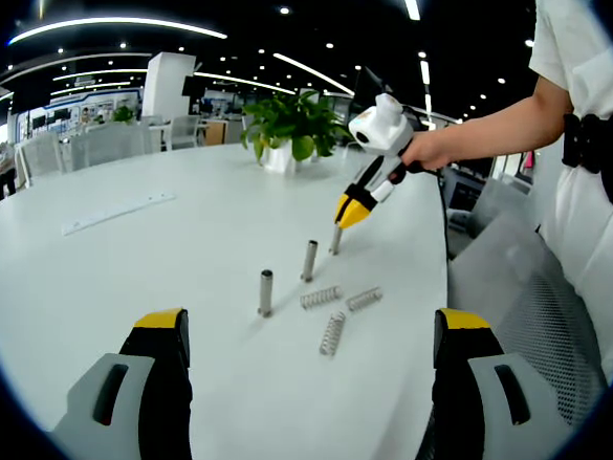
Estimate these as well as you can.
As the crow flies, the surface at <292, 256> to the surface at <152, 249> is 0.221m.
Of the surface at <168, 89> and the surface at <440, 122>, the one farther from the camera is the surface at <440, 122>.
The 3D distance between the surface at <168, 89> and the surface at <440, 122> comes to 7.371m.
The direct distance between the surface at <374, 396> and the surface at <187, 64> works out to 6.544m.
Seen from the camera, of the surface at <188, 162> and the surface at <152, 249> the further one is the surface at <188, 162>.
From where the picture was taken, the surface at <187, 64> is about 3.889m away.
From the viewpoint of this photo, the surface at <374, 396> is 0.154m away.
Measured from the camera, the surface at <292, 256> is 0.337m away.
